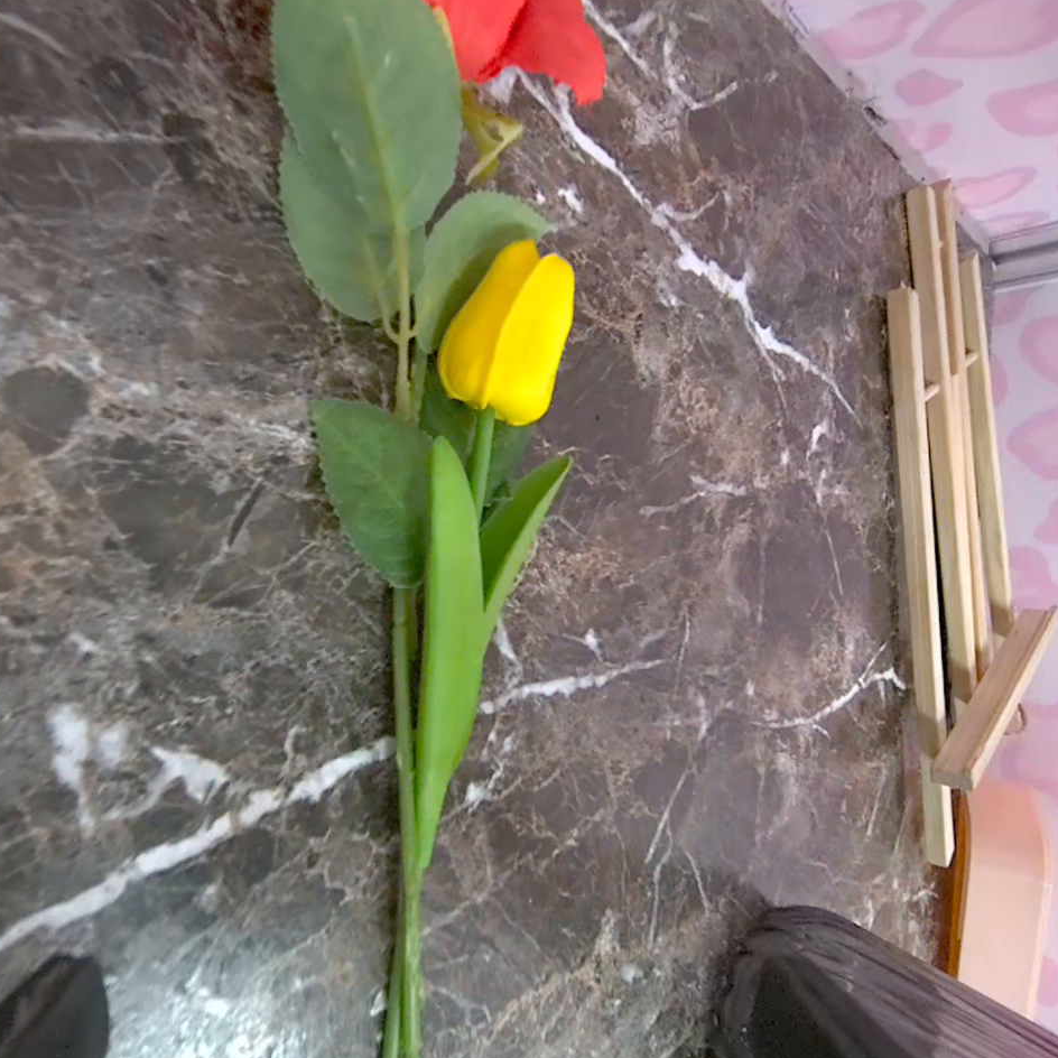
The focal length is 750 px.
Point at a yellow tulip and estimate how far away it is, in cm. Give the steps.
Location: (506, 334)
Endpoints: (479, 407), (551, 255)
Apparent size = sqrt((551 - 479)^2 + (407 - 255)^2) = 168 px
True size ≈ 4.3 cm
Distance = focal length * true size / apparent size = 750 * 4.3 / 168 = 19.2 cm
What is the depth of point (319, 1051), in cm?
20.7
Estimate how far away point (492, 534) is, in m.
0.223
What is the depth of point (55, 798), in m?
0.161
